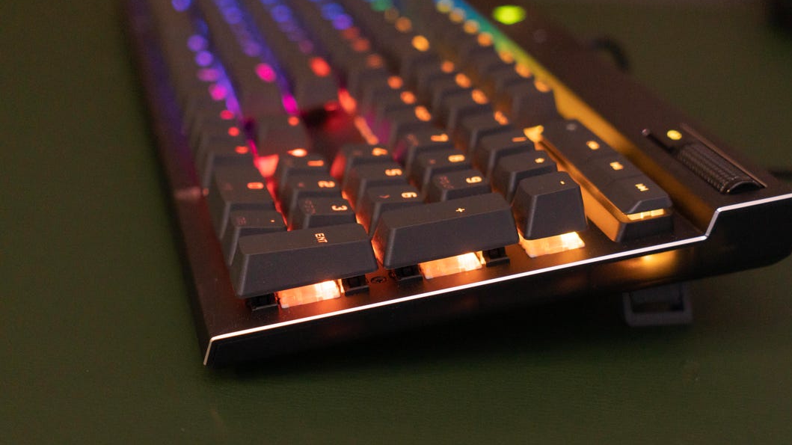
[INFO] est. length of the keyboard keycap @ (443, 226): 0.037 m.
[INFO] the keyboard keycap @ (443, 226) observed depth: 0.363 m.
